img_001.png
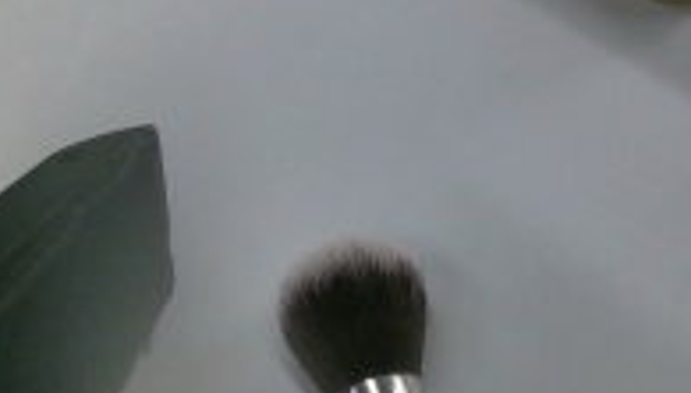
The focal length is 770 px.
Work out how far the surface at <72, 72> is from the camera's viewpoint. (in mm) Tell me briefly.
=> It's 267 mm away.
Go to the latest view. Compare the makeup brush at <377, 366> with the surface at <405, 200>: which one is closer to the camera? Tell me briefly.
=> That's the makeup brush at <377, 366>.
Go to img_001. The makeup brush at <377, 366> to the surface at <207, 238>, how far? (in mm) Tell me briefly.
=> They're about 72 mm apart.
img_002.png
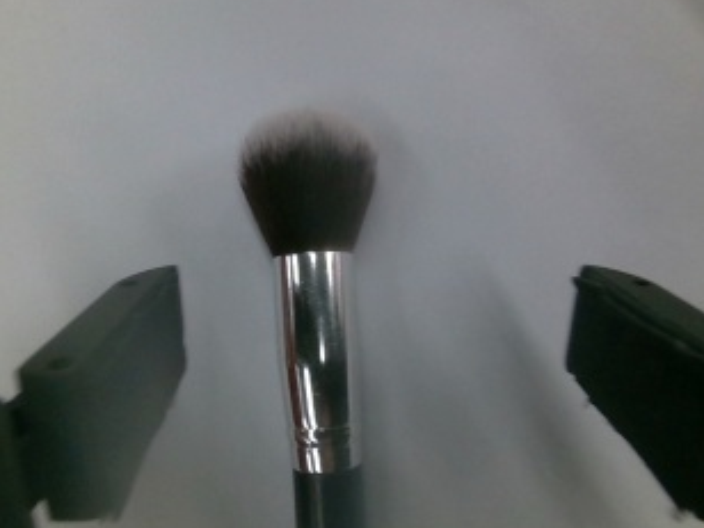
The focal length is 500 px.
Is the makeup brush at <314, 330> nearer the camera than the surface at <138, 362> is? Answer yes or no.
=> No.
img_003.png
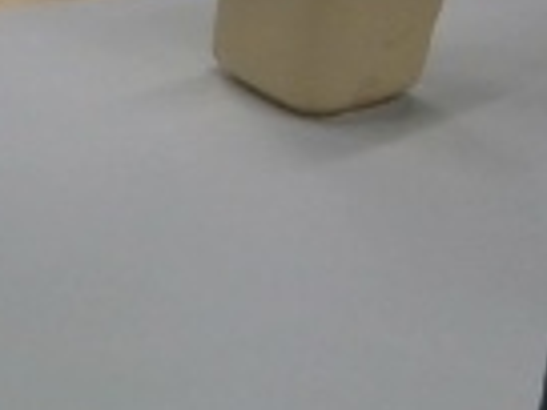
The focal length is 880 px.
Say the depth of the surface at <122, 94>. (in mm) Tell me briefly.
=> Looks like 408 mm.
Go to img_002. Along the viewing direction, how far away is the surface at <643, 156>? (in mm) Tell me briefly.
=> Estimated at 133 mm.
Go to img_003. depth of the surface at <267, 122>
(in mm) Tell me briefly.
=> It's 402 mm away.
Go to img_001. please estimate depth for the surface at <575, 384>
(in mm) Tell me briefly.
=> The camera is 178 mm from the surface at <575, 384>.
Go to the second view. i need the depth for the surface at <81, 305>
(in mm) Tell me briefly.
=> 137 mm or so.
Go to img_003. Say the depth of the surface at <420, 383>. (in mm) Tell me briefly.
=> Maybe 264 mm.
